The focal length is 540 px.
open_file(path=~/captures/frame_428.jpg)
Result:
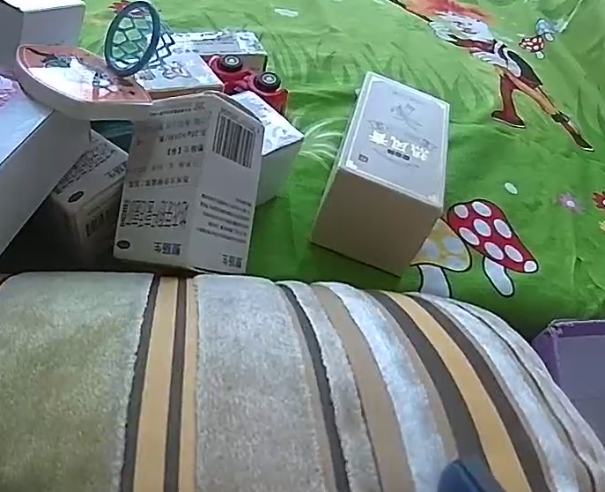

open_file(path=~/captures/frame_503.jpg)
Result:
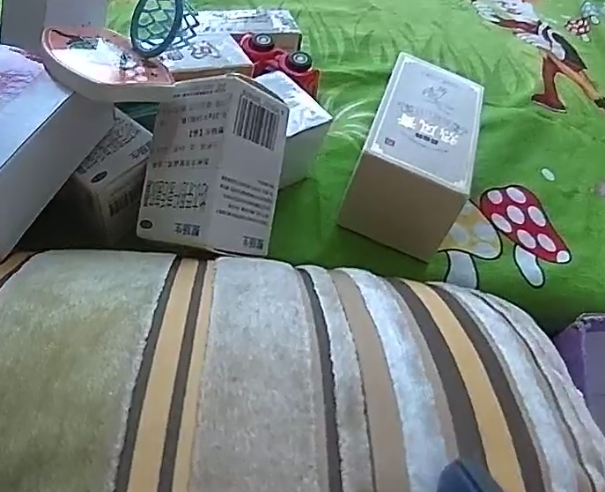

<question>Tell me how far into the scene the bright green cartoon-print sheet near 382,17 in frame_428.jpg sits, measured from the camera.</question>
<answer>Roughly 18.8 inches.</answer>
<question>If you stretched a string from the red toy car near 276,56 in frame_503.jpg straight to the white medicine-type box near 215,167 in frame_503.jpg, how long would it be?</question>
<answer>Roughly 4.6 inches.</answer>
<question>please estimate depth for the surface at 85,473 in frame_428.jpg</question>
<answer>Roughly 3.9 inches.</answer>
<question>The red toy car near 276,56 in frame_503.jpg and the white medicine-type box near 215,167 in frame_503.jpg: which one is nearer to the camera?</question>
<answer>The white medicine-type box.</answer>
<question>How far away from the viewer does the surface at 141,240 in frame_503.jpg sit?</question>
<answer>Roughly 8.8 inches.</answer>
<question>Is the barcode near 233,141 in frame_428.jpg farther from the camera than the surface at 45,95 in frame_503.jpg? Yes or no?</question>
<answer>Yes.</answer>
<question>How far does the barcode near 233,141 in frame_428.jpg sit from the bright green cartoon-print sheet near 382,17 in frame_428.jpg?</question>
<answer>Roughly 13.2 inches.</answer>
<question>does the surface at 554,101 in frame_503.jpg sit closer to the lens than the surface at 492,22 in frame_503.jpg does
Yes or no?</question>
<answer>Yes.</answer>
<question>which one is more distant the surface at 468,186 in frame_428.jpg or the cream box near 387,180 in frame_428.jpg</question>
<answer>The surface at 468,186 in frame_428.jpg.</answer>
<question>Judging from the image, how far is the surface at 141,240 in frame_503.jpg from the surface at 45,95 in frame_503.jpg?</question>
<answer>Roughly 2.9 inches.</answer>
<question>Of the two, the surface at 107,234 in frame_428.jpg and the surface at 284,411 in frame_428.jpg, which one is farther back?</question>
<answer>The surface at 107,234 in frame_428.jpg.</answer>
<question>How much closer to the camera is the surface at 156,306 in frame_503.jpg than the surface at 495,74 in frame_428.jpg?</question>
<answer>12.3 inches.</answer>
